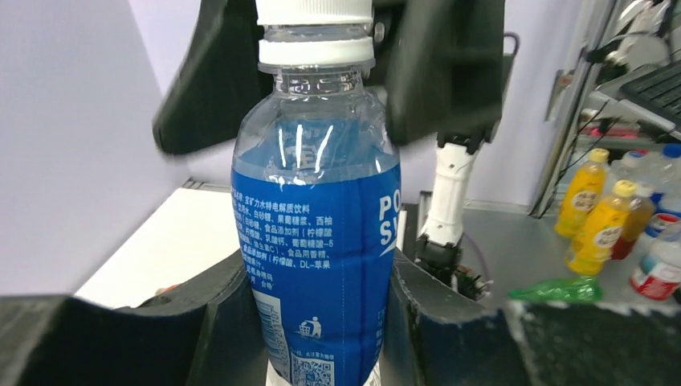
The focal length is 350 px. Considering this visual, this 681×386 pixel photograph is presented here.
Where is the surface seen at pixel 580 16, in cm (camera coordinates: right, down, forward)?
(48.7, -36.4, 69.2)

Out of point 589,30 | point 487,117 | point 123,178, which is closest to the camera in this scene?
point 487,117

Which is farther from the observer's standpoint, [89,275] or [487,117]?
[89,275]

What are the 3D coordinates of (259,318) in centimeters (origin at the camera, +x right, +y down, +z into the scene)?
(-2.2, 3.4, 9.9)

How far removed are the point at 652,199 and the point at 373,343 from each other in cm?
87.0

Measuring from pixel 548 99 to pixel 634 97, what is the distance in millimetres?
276

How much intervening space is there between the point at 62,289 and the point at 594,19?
3.966 feet

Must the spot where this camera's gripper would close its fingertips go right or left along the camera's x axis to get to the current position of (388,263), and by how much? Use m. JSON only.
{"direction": "right", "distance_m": 0.018}

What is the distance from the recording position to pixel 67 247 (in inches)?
29.51

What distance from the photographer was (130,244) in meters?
0.891

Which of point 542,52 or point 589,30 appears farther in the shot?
point 542,52

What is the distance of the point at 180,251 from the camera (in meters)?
0.863

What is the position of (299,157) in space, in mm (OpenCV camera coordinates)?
(-9, -9, 79)

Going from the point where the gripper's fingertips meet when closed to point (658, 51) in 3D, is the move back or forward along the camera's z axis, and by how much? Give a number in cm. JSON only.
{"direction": "forward", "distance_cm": 42.9}

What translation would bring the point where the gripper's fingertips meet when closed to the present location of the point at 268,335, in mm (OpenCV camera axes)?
(-15, 23, -50)

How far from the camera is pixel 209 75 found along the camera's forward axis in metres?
0.129

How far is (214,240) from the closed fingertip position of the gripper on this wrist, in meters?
0.807

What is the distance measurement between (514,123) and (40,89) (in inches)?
39.76

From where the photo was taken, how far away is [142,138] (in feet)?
3.049

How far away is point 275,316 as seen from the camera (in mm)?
94

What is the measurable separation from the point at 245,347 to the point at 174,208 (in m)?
1.021

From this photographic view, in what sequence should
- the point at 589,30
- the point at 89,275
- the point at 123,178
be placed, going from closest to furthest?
the point at 589,30 → the point at 89,275 → the point at 123,178

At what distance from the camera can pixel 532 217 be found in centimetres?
89.0

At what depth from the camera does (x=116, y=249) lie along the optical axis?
2.884ft

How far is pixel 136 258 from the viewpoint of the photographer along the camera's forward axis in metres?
0.851

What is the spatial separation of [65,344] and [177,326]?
0.063 feet

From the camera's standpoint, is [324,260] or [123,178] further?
[123,178]
